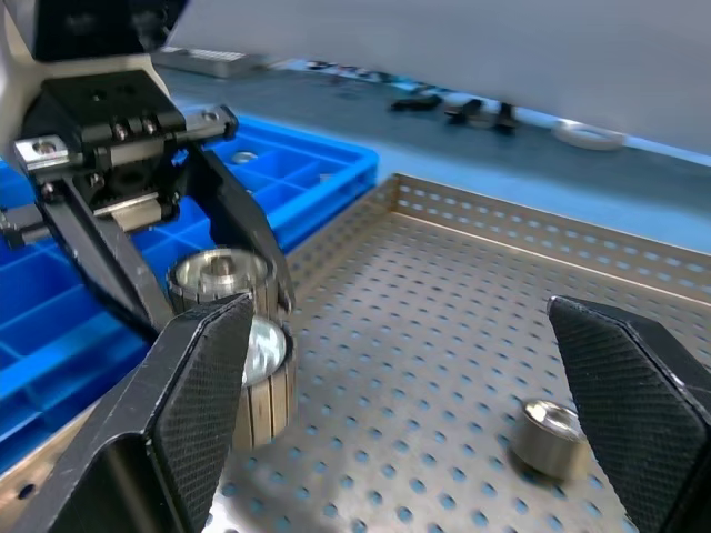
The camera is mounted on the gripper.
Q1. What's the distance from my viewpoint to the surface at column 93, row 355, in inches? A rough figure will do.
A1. 7

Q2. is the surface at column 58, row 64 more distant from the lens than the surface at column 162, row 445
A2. Yes

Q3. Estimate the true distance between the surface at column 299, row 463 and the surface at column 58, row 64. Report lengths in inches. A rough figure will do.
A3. 8

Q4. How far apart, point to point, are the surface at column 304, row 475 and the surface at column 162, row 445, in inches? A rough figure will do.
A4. 7

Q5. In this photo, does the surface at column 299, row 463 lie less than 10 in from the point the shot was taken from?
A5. Yes

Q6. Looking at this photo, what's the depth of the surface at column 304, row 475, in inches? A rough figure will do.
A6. 8

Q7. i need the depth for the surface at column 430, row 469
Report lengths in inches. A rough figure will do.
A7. 9

